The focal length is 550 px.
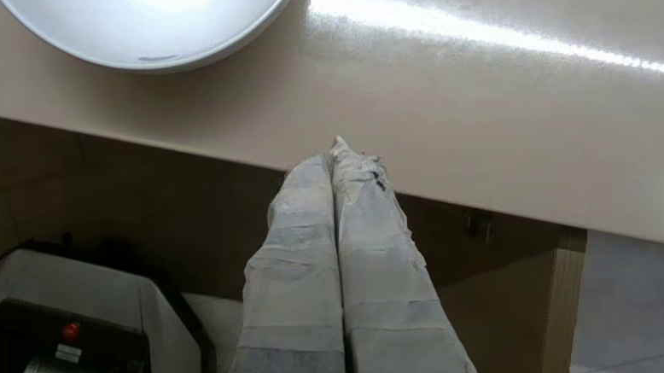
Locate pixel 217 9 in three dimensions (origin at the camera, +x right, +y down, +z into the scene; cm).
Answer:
(-4.6, -7.1, 21.8)

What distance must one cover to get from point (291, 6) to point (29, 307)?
0.854 meters

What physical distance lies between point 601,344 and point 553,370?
1075 mm

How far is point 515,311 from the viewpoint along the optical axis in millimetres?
321

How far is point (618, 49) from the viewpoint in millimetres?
241

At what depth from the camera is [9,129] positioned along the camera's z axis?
1082mm

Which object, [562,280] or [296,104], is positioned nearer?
[296,104]

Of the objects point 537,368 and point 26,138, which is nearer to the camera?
point 537,368

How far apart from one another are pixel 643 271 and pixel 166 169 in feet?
3.392

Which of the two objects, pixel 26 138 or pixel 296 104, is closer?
pixel 296 104

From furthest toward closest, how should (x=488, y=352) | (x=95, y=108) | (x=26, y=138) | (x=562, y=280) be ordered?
(x=26, y=138), (x=488, y=352), (x=562, y=280), (x=95, y=108)

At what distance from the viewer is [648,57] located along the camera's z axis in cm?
24.2

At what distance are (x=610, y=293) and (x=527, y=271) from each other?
1042 mm

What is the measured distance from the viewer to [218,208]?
1.127 meters

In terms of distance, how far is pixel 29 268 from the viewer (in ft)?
2.883

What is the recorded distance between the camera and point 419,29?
233 mm

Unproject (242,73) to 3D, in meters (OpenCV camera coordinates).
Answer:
(-0.038, -0.047, 0.228)

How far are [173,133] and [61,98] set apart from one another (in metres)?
0.049

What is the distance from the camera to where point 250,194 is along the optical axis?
3.705ft

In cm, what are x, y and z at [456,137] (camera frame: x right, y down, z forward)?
(5.2, -2.0, 23.7)

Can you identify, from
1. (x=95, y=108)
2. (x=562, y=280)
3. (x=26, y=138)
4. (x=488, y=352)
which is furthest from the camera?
(x=26, y=138)

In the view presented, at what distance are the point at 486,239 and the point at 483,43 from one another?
170 mm

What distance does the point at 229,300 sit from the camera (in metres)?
1.140
